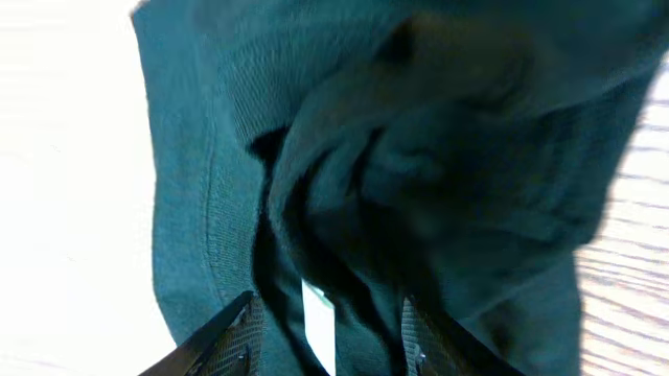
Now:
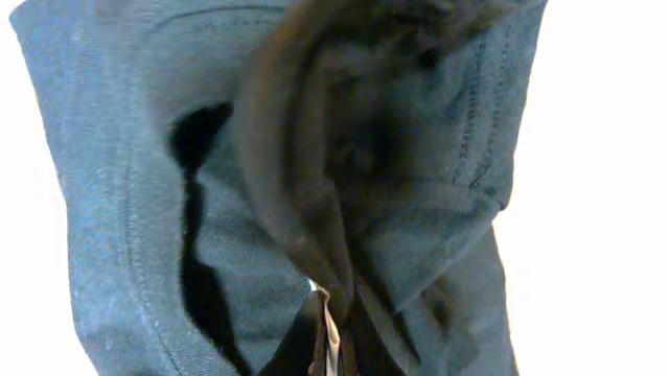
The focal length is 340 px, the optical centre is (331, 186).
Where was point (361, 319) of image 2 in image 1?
on the gripper
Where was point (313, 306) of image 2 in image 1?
on the gripper
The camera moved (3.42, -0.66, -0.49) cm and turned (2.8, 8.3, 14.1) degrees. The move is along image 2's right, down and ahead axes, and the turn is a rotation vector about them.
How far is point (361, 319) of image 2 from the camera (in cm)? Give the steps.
Same point in image 1: it moves with the camera, so can't triangulate
Depth by eye ≈ 7.4 cm
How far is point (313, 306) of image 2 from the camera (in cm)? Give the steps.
Same point in image 1: it moves with the camera, so can't triangulate
Depth by eye ≈ 8.1 cm
